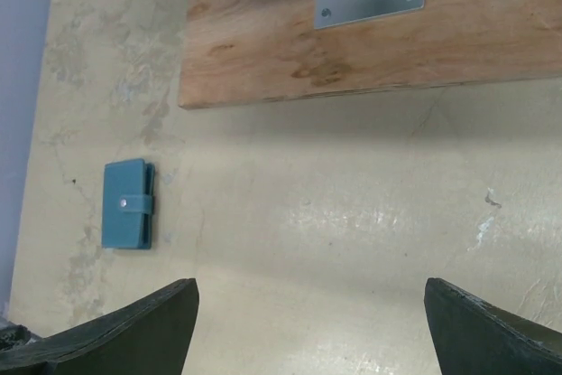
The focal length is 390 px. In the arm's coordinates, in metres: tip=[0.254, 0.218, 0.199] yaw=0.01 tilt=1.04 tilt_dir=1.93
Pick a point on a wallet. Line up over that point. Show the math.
Wallet: pixel (127, 185)
Spot straight below the gripper: (429, 284)
Error right in the picture ≈ -0.337 m
Error up in the picture ≈ 0.110 m
Picture right, in the arm's axes = (cos(yaw), sin(yaw)) = (cos(0.01), sin(0.01)) = (1.000, 0.010)
Picture up, in the arm's axes = (-sin(yaw), cos(yaw)) = (-0.010, 1.000)
Move = error right × picture right + error up × picture up = -0.337 × (1.000, 0.010) + 0.110 × (-0.010, 1.000) = (-0.338, 0.107) m
Goal = tip + move = (0.254, 0.218) + (-0.338, 0.107) = (-0.084, 0.325) m
Length of the move = √((-0.338)² + 0.107²) = 0.355 m
Already lined up (within 0.02 m)? 0.355 ≥ 0.02, so no
